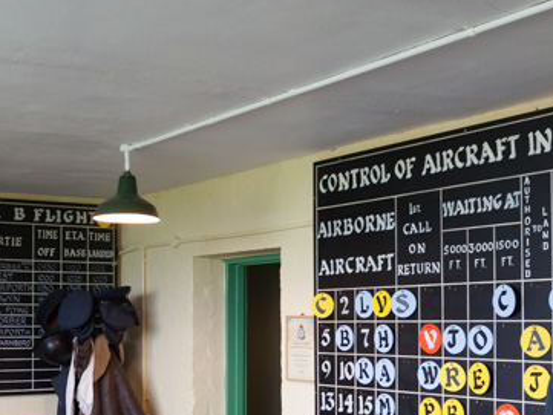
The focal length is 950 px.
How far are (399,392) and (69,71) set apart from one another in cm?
233

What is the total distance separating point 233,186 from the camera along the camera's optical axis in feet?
19.7

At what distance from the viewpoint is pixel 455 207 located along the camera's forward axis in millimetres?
4634

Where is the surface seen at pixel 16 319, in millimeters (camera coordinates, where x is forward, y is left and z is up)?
(6527, 1844, -789)

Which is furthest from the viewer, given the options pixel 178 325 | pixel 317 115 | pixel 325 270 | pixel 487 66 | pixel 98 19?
pixel 178 325

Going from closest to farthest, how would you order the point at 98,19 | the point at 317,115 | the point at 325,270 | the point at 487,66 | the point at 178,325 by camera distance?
the point at 98,19, the point at 487,66, the point at 317,115, the point at 325,270, the point at 178,325

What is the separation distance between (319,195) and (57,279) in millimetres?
2340

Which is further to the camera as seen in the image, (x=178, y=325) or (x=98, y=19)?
(x=178, y=325)

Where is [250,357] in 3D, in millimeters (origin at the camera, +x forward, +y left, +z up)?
(6999, 194, -1111)

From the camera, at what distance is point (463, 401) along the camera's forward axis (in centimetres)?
448

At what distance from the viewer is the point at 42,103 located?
4117mm

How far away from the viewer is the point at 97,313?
6.36 metres

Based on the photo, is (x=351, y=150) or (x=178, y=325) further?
(x=178, y=325)

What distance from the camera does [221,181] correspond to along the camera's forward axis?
20.0ft

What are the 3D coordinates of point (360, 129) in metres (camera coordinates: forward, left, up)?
(4.82, -0.40, 0.37)

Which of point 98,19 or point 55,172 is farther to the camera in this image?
point 55,172

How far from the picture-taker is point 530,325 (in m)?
4.22

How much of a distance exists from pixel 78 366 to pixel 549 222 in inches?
131

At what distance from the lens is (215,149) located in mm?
5207

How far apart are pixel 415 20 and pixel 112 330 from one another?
379 cm

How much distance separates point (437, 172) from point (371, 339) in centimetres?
92

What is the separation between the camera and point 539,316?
13.8 feet

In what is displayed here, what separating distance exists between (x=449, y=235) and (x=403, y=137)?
0.60 meters
